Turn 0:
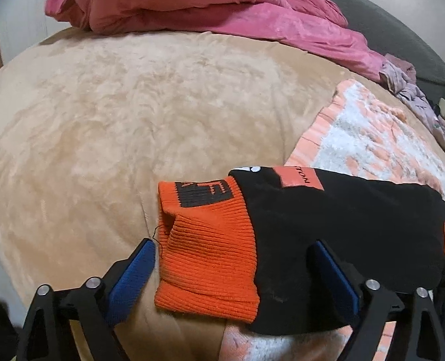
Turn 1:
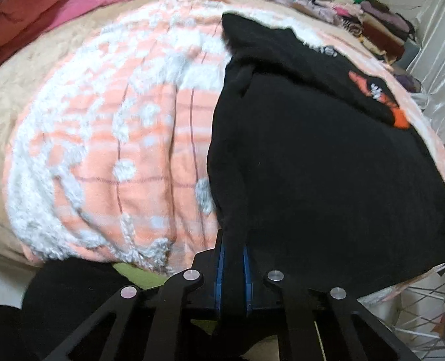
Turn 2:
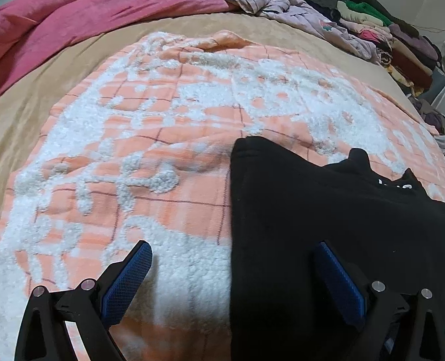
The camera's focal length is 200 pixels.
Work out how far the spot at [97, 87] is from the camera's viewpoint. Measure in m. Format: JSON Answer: {"value_m": 0.215}
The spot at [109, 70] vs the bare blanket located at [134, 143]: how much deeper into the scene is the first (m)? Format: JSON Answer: {"value_m": 0.079}
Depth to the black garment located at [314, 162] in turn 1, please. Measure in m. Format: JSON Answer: {"value_m": 0.158}
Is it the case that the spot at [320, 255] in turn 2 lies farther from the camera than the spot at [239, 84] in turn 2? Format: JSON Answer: {"value": false}
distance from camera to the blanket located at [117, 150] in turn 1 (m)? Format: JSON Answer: {"value_m": 0.138}
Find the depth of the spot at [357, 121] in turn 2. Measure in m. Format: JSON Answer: {"value_m": 0.260}
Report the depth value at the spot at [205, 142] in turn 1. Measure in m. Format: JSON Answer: {"value_m": 0.153}
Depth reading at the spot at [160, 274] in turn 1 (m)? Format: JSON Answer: {"value_m": 0.118}
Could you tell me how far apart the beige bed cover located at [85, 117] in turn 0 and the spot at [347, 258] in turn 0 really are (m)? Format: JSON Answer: {"value_m": 0.255}
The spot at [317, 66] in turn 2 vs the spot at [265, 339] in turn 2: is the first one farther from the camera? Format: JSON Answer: {"value": true}
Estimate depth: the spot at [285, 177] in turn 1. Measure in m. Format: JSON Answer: {"value_m": 0.145}
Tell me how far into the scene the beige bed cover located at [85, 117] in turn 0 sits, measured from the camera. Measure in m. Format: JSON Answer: {"value_m": 0.162}
